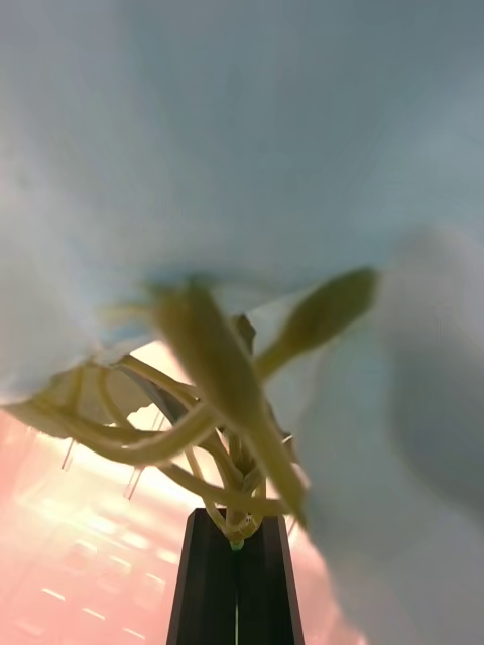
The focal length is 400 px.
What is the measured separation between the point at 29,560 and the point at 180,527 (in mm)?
91

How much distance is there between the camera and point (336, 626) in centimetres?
27.0

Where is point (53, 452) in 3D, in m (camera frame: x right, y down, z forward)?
(-0.126, 0.088, 0.266)

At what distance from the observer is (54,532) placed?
0.251m

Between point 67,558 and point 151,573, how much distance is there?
0.055 metres

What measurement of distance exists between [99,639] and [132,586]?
37 millimetres

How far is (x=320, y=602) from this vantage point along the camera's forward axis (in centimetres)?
26.3

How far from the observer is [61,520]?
0.846 feet

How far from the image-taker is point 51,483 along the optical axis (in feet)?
0.867

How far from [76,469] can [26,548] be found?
0.051m

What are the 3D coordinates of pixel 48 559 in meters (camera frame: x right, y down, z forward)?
(-0.115, 0.143, 0.235)

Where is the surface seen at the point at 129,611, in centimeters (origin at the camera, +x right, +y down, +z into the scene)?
(-6.4, 16.9, 22.9)

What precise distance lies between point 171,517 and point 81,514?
0.199ft

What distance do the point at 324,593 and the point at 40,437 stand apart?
0.217 metres

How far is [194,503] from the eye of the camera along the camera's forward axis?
10.39 inches

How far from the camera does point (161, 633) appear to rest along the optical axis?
22.5 cm

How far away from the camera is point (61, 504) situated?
0.263 metres

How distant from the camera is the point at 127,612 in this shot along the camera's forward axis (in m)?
0.228
